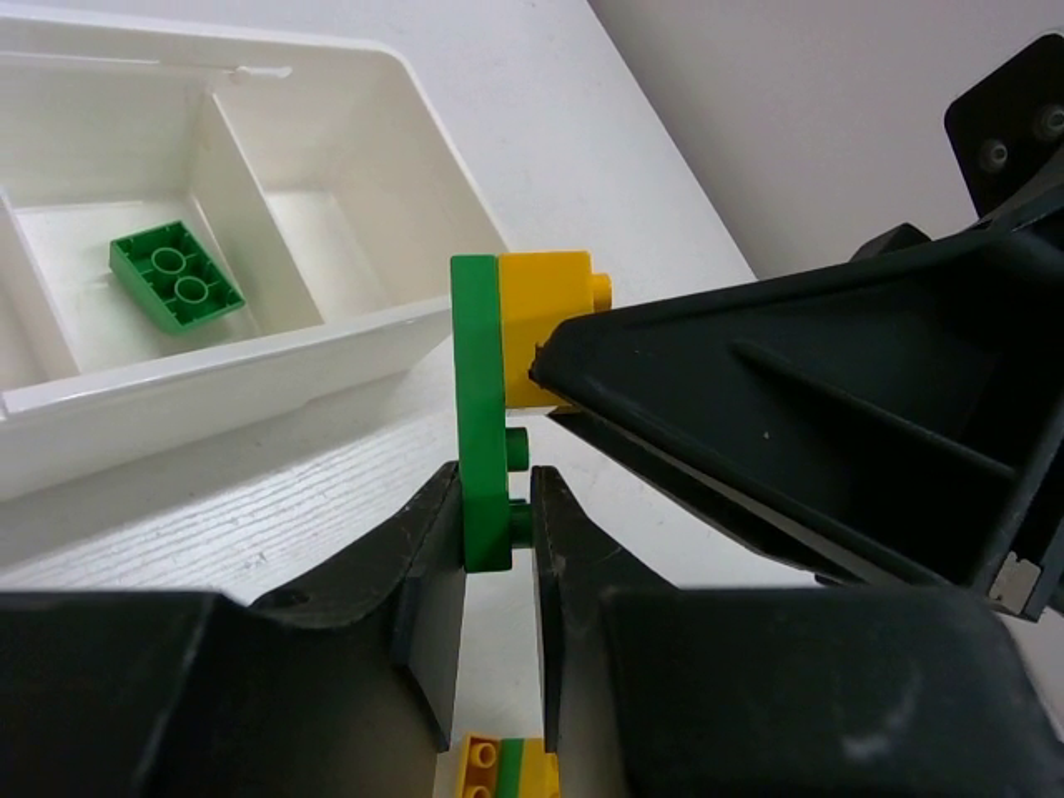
**Question:** How wide does the hand have to open to take the green brick located at (160, 265)? Use cm.
**Answer:** 4.6cm.

**Question:** Please report the distance between the lens and the green brick located at (160, 265). Use cm.
**Answer:** 28.7cm.

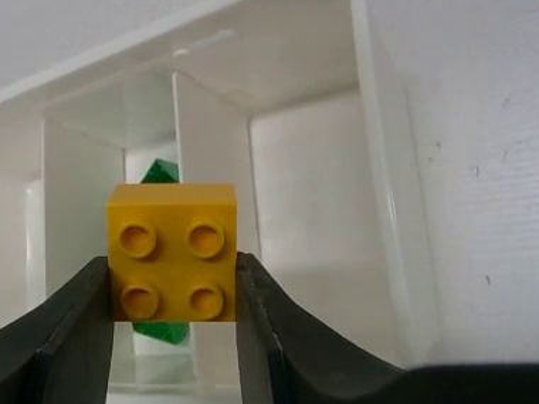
**Question:** How wide does the hand have to open to take the yellow brick? Use cm.
**Answer:** 3.0cm.

**Question:** Please report the distance between the lens and the yellow brick. Use cm.
**Answer:** 13.3cm.

